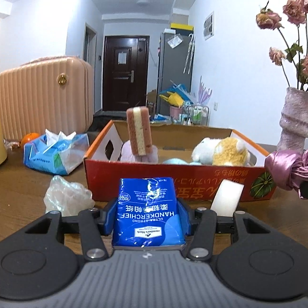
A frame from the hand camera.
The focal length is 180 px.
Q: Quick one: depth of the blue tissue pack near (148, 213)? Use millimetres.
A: About 131 millimetres.
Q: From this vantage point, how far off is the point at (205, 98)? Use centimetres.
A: 215.3 centimetres or so.
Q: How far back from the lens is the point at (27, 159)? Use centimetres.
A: It's about 31.9 centimetres away.
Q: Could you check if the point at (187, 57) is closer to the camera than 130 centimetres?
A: no
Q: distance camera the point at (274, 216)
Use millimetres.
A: The camera is 242 millimetres from the point at (274, 216).
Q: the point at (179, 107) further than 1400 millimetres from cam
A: yes
